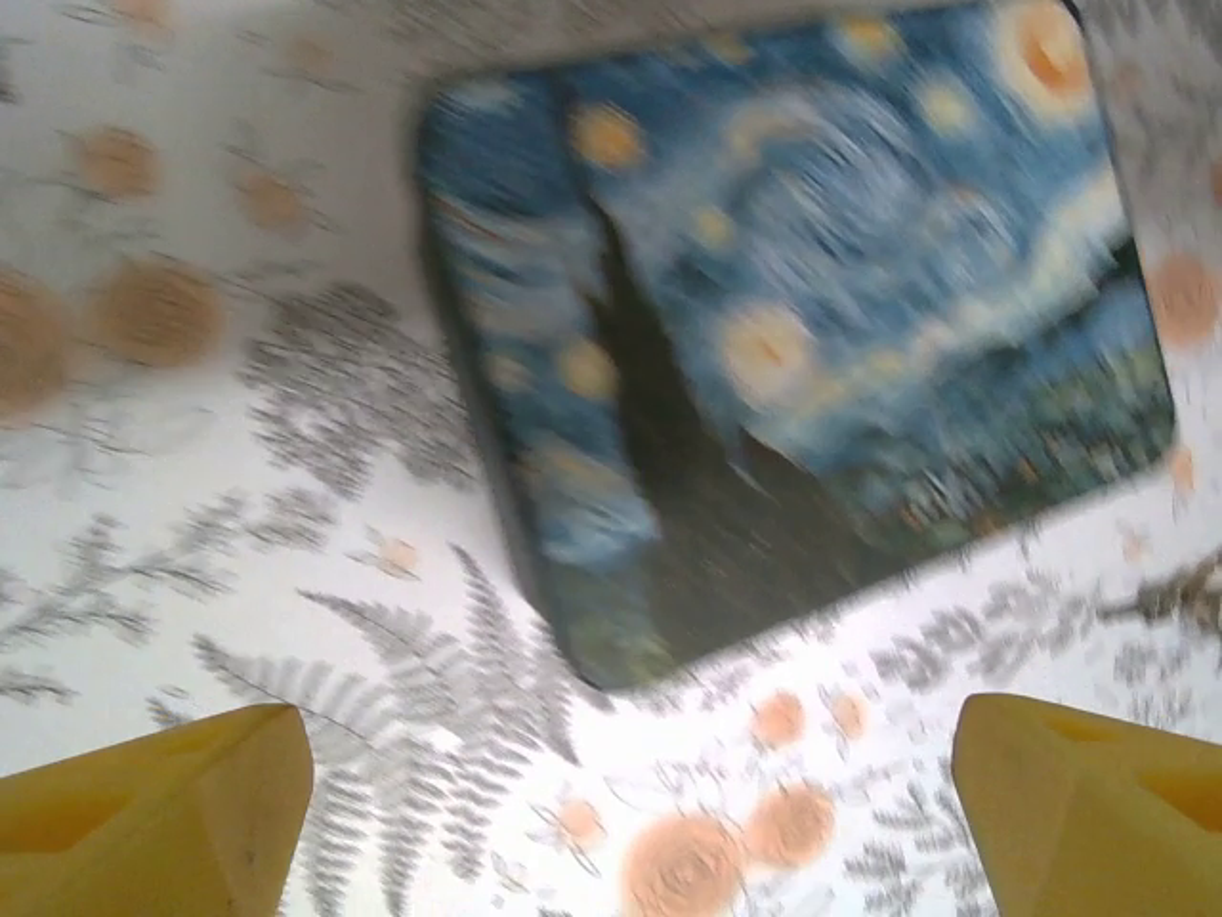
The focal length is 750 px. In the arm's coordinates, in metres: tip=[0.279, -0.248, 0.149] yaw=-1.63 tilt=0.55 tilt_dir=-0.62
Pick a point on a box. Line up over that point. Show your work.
Box: pixel (802, 325)
Going straight down, the gripper lands at: (538, 633)
Error right in the picture: about 0.058 m
Error up in the picture: about 0.064 m
Picture right, in the arm's axes = (cos(yaw), sin(yaw)) = (cos(-1.63), sin(-1.63)) = (-0.059, -0.998)
Picture up, in the arm's axes = (-sin(yaw), cos(yaw)) = (0.998, -0.059)
Move = error right * picture right + error up * picture up = 0.058 * (-0.059, -0.998) + 0.064 * (0.998, -0.059) = (0.060, -0.062) m
Target = tip + move = (0.279, -0.248) + (0.060, -0.062) = (0.339, -0.310) m
Distance to move = sqrt(0.060^2 + (-0.062)^2) = 0.086 m
Lined up before moving (within 0.02 m)? 0.086 >= 0.02, so no
